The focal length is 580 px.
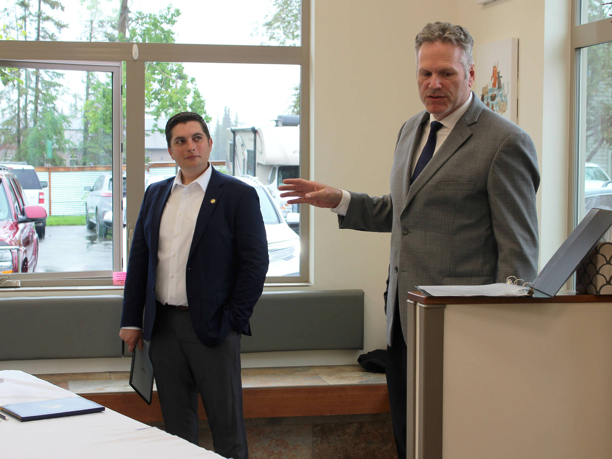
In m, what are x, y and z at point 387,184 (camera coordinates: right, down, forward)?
(0.53, -0.29, 3.81)

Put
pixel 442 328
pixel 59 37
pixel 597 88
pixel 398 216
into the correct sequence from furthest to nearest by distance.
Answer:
pixel 59 37 > pixel 597 88 > pixel 398 216 > pixel 442 328

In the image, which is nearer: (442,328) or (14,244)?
(442,328)

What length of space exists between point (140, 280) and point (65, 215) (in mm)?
1506

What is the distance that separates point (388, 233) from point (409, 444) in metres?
2.68

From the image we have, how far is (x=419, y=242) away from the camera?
1665 mm

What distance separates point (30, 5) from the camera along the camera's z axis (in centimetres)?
363

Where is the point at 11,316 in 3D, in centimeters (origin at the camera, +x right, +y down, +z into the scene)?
(-171, 50, 335)

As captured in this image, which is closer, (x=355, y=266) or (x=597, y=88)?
(x=597, y=88)

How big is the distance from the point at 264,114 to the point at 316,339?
59.7 inches

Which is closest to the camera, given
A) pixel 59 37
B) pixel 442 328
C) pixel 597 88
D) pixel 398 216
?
pixel 442 328

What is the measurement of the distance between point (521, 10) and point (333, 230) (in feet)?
5.45

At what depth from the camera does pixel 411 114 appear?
3760 millimetres

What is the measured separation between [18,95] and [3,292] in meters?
1.23

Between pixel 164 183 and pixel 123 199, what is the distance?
1323 millimetres

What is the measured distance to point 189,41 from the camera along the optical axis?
376cm

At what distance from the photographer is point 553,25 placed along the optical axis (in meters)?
3.11

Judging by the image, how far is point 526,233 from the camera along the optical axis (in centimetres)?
155

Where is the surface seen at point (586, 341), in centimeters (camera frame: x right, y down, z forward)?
(61, 24, 128)

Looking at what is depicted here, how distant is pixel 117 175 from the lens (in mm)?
3746

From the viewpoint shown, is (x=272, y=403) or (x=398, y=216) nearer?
(x=398, y=216)

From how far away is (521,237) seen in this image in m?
1.54

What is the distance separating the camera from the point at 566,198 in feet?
10.5
